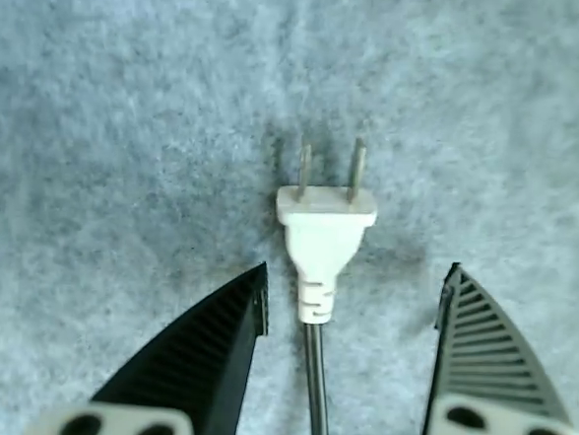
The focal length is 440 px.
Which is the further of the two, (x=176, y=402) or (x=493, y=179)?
(x=493, y=179)

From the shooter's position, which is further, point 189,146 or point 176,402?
point 189,146

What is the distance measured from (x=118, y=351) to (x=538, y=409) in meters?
0.103

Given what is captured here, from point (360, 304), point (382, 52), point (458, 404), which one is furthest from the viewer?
point (360, 304)

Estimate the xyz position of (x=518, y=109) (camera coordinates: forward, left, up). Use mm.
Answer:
(107, -55, 26)

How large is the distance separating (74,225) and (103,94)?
0.034m

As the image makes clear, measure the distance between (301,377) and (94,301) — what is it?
0.207 ft

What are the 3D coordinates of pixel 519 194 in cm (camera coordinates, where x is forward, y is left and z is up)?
(11.6, -6.0, 0.6)

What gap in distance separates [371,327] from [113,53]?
97 millimetres

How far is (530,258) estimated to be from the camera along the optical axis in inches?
4.85

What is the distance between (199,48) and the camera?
0.097m

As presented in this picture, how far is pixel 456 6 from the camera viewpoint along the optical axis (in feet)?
0.318

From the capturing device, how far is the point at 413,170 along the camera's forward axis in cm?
11.1

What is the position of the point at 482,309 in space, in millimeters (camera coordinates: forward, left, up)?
(101, -44, -21)

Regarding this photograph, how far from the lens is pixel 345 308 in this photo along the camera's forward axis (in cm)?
12.5

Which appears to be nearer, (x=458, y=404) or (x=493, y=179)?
(x=458, y=404)

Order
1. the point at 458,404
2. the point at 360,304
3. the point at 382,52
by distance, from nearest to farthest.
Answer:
the point at 458,404 < the point at 382,52 < the point at 360,304

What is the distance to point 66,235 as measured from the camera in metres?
0.112

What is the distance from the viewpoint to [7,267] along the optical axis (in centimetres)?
11.4

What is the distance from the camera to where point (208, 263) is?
11.7cm

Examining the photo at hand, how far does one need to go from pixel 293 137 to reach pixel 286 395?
79 millimetres

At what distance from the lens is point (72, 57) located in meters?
0.096

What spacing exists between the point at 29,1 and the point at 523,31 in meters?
0.107
